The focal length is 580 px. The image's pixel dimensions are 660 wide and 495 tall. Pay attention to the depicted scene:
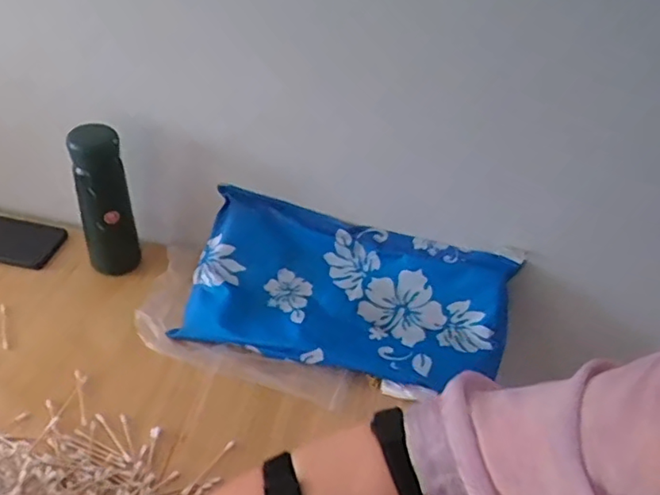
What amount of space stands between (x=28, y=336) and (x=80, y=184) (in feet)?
0.563

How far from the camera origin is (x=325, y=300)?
652 millimetres

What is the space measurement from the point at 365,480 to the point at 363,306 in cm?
29.9

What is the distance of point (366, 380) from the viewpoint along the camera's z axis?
61.1 cm

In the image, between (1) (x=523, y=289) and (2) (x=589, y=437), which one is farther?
(1) (x=523, y=289)

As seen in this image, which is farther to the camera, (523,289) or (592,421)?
(523,289)

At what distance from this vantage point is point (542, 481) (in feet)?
0.985

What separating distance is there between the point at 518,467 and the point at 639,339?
1.479 ft

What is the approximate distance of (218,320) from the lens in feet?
2.057

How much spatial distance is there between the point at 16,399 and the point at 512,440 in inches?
18.96

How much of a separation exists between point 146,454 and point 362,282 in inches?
11.05

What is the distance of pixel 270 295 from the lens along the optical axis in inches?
25.56

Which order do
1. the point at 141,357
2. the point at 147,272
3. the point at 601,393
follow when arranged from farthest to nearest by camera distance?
the point at 147,272 → the point at 141,357 → the point at 601,393

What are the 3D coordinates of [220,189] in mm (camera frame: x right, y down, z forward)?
(-126, -66, 673)

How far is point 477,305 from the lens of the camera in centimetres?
63.7

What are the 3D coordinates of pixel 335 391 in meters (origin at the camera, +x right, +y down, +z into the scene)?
(0.006, 0.149, 0.604)

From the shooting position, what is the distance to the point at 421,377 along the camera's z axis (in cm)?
60.7

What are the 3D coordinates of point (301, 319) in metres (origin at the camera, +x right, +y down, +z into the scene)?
(-0.031, 0.078, 0.634)

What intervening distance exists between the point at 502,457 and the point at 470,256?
336 millimetres

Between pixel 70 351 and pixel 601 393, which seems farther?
pixel 70 351

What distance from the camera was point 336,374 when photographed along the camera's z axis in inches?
24.14

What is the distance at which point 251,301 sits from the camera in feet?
2.097

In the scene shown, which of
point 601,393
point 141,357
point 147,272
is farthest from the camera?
point 147,272
